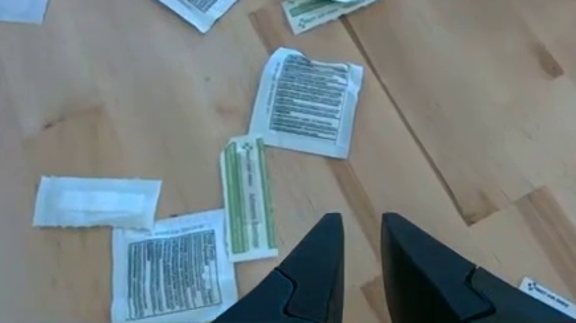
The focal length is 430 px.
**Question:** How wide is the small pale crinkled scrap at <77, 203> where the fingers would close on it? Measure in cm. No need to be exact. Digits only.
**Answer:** 2

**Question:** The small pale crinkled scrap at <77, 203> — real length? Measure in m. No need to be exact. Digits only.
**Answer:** 0.06

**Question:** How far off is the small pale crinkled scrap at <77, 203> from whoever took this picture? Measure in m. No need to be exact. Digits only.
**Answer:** 0.21

